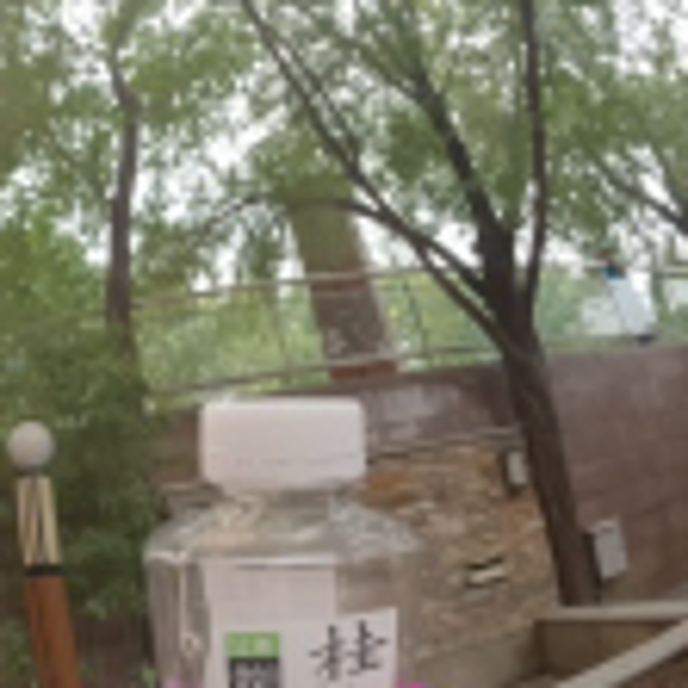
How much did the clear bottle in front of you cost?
I can't tell the bottle's price from the photo.
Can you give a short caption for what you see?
A clear bottle with a white cap stands outdoors in front of trees and a wall.
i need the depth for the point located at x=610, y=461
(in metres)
I'd estimate 3.79 meters.
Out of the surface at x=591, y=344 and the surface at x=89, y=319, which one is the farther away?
The more distant is the surface at x=591, y=344.
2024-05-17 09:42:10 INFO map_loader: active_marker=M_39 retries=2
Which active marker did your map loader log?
M_39
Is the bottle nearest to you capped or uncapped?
Capped.
